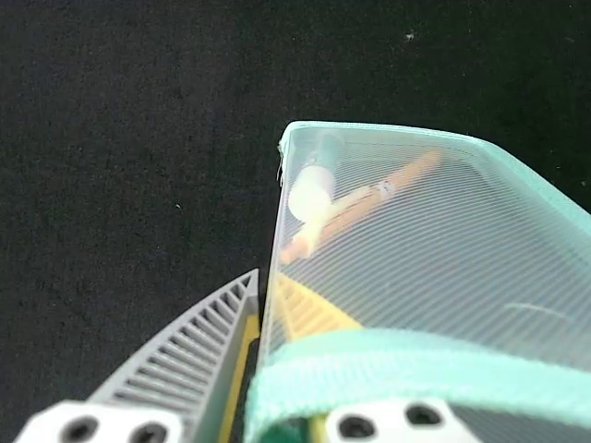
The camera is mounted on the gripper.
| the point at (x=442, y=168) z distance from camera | 201 mm |
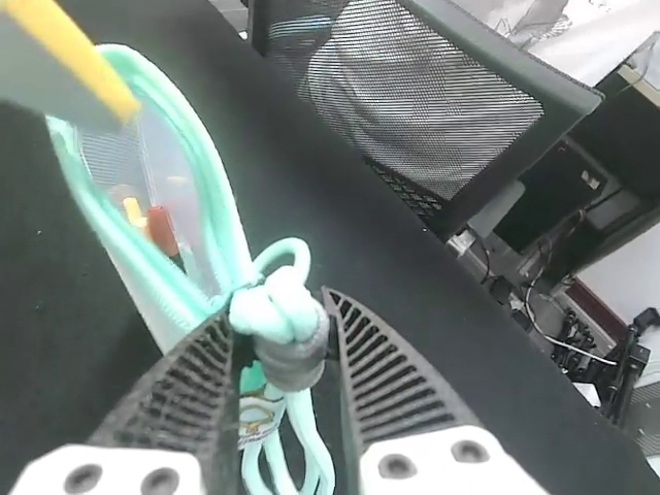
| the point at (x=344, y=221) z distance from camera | 427 mm |
